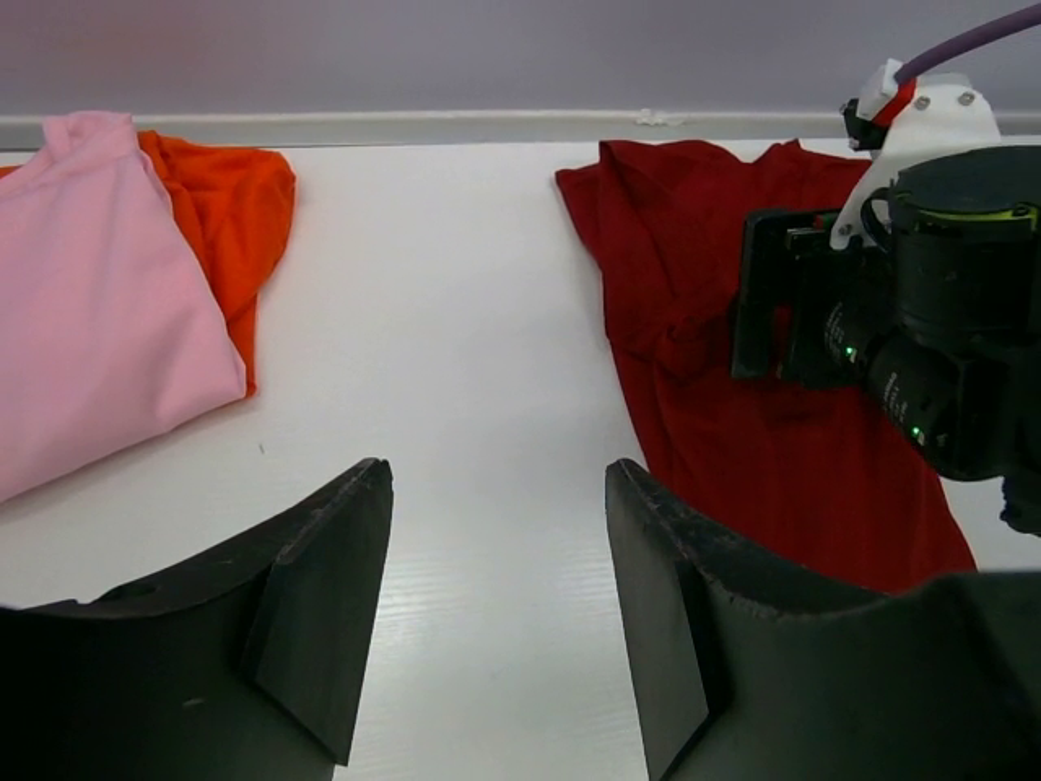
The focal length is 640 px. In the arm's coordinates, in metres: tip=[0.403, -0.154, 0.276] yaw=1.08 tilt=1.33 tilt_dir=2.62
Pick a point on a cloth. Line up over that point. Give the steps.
Cloth: at (117, 350)
Spot straight below the gripper: (465, 607)
Gap right in the picture ≈ -0.203 m
Gap up in the picture ≈ 0.128 m
Picture right, in the arm's axes = (cos(yaw), sin(yaw)) = (cos(1.08), sin(1.08)) = (0.471, 0.882)
Picture up, in the arm's axes = (-sin(yaw), cos(yaw)) = (-0.882, 0.471)
Move = gap right · picture right + gap up · picture up = -0.203 · (0.471, 0.882) + 0.128 · (-0.882, 0.471) = (-0.209, -0.119) m
Goal = tip + move = (0.403, -0.154) + (-0.209, -0.119) = (0.194, -0.273) m
Distance to move = √((-0.209)² + (-0.119)²) = 0.241 m
Lined up before the move (within 0.02 m)? 0.241 ≥ 0.02, so no
